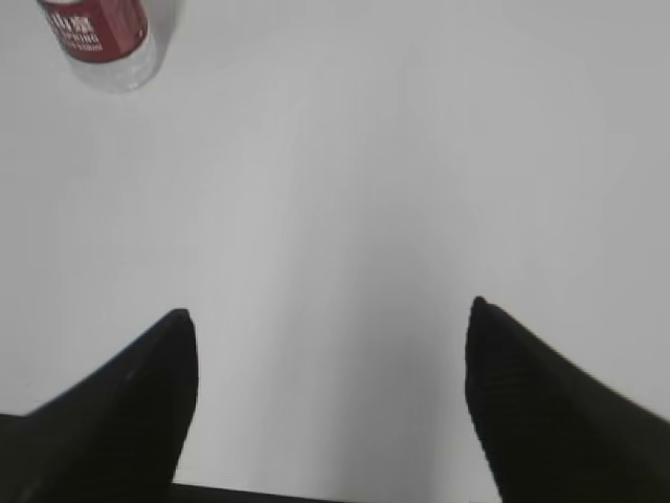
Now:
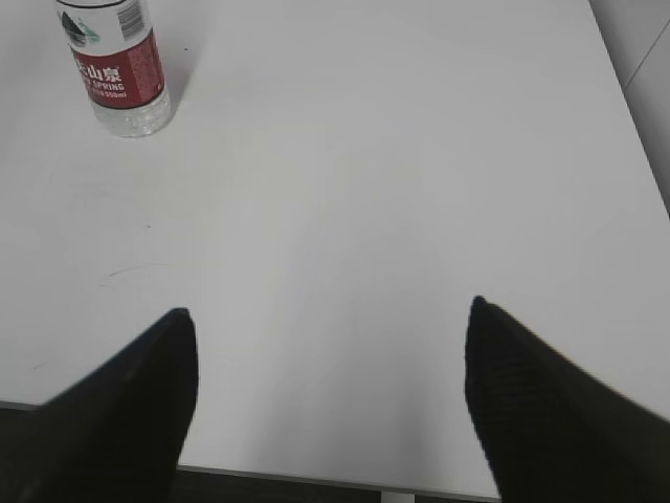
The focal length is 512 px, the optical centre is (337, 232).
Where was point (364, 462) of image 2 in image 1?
[367, 475]
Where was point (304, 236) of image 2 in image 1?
[307, 216]
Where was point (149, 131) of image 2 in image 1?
[134, 84]
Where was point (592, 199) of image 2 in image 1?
[632, 174]
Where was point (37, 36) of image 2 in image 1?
out of view
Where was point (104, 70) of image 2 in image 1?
[72, 20]
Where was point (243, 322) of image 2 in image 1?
[240, 316]
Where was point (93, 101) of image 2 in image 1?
[67, 54]
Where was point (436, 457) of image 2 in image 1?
[443, 471]
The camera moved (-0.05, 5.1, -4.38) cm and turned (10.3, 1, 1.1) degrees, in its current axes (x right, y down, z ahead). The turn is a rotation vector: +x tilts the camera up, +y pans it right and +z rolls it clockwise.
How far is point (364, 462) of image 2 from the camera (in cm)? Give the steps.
In image 1: (367, 475)
Lens distortion: small
With the camera's turn undone = (367, 475) rotated by (-10.3, -1, -1.1) degrees = (367, 599)
Parallax in y = 599 − 462 = 137 px
Pixels from centre = 599 − 232 = 367 px
Depth = (focal length × move down − pixels from centre × move ahead) ÷ parallax = (512 × 5.1 − 367 × (-4.38)) ÷ 137 = (2611.2 − (-1607.46)) ÷ 137 = 4218.66 ÷ 137 = 30.8 cm
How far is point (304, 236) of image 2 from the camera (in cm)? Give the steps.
In image 1: (307, 216)
Lens distortion: small
With the camera's turn undone = (307, 216) rotated by (-10.3, -1, -1.1) degrees = (298, 309)
Parallax in y = 309 − 236 = 73 px
Pixels from centre = 309 − 232 = 77 px
Depth = (focal length × move down − pixels from centre × move ahead) ÷ parallax = (512 × 5.1 − 77 × (-4.38)) ÷ 73 = (2611.2 − (-337.26)) ÷ 73 = 2948.46 ÷ 73 = 40.4 cm
